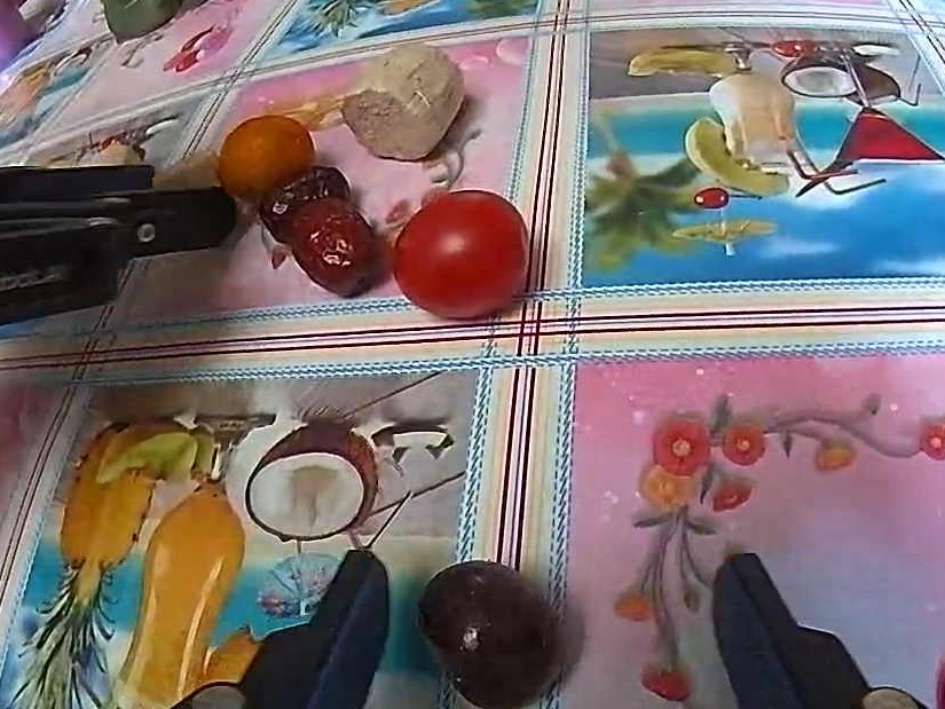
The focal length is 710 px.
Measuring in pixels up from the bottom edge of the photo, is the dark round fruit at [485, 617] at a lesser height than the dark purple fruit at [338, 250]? yes
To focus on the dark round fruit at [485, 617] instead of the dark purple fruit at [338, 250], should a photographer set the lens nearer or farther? nearer
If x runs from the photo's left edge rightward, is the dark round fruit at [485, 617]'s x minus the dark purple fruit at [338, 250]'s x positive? yes
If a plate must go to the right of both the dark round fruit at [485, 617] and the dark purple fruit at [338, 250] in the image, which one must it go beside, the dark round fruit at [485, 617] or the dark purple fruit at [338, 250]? the dark round fruit
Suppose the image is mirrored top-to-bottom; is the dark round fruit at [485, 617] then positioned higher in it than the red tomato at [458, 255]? yes
